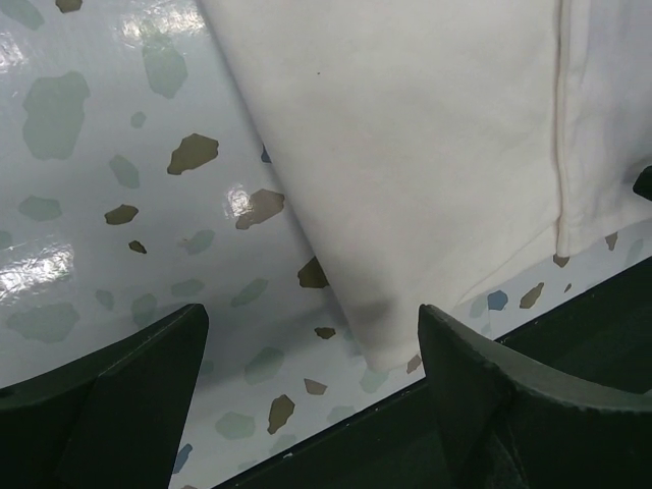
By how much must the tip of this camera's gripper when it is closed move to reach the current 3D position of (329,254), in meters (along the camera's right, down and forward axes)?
(0.007, -0.022, 0.020)

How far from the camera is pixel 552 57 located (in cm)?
18.3

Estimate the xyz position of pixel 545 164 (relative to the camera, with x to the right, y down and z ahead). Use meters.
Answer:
(0.108, -0.042, 0.201)

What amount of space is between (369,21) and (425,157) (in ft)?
0.191

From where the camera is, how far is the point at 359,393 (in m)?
0.197

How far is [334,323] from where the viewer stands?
0.179 m

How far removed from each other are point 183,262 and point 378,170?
0.085 metres

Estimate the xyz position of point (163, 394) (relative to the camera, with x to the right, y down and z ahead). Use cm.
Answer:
(-4.7, 4.1, 11.0)

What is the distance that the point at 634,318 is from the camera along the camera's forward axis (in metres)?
0.267

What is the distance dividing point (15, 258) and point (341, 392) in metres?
0.142

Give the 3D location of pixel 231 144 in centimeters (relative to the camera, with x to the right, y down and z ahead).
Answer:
(-3.6, -3.7, 14.0)

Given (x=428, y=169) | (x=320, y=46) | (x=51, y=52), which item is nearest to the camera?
(x=51, y=52)

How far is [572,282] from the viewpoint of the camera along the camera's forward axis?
236 mm

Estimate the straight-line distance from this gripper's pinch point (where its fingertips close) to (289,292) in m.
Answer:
0.021

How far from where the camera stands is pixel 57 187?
12.4 cm

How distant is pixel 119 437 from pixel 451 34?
177 millimetres

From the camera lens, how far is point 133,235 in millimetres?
137

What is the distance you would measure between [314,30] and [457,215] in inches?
4.04

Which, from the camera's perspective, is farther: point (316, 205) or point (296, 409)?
point (296, 409)

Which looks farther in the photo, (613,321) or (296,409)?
(613,321)

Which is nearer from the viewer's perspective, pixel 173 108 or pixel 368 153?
pixel 173 108

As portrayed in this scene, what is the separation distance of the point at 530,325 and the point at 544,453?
0.186m

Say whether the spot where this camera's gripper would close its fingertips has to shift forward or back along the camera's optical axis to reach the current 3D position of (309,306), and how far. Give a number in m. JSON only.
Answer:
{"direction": "forward", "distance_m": 0.023}

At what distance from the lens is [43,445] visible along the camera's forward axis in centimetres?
6.4

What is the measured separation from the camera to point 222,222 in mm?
147

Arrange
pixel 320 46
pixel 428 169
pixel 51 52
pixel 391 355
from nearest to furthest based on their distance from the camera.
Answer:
pixel 51 52, pixel 320 46, pixel 428 169, pixel 391 355

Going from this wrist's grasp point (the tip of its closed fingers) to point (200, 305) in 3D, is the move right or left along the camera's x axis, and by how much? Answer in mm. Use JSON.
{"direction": "left", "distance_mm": 40}
